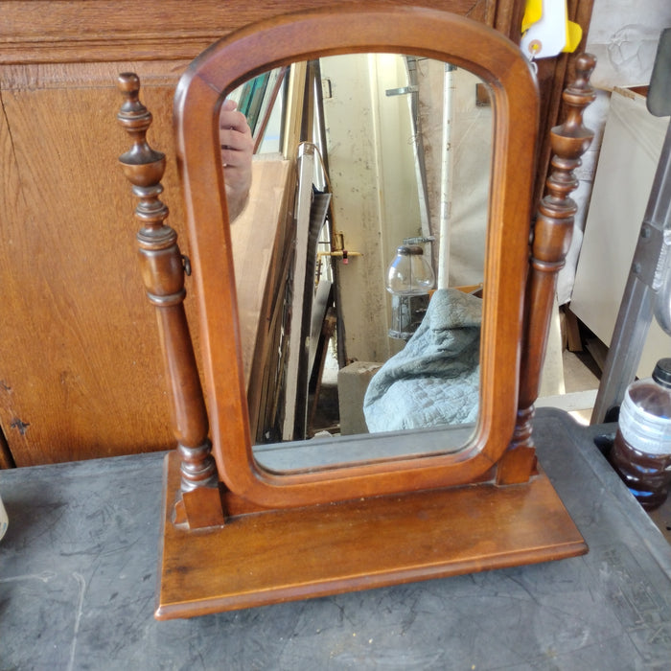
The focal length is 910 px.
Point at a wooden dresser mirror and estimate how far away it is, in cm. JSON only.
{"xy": [402, 488], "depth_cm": 97.1}
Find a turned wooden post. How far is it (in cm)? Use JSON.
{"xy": [167, 307], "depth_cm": 85.3}
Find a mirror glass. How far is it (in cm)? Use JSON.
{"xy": [361, 258], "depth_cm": 97.0}
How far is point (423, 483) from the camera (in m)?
0.974
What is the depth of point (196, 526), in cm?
95.8
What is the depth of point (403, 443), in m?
0.988
